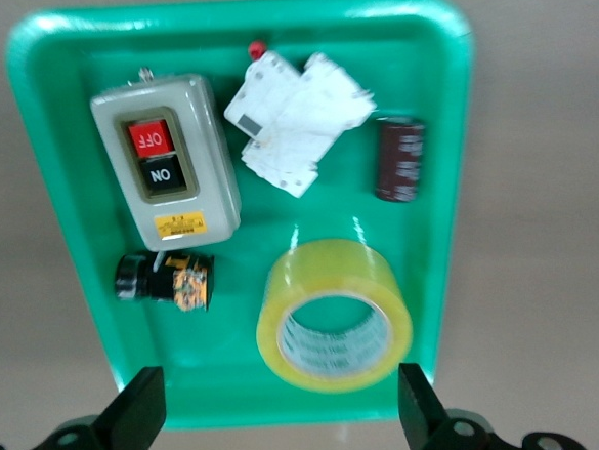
How much farther than the spot at pixel (236, 2) is the spot at pixel (418, 330) from the camera?
[A] 18.4 centimetres
[B] 9.9 centimetres
[B] 9.9 centimetres
More than 53 centimetres between the camera and the spot at pixel (565, 191)?
[A] Yes
[B] No
[B] No
Say the depth of the spot at pixel (172, 269).
[A] 45.9 centimetres
[B] 28.9 centimetres
[B] 28.9 centimetres
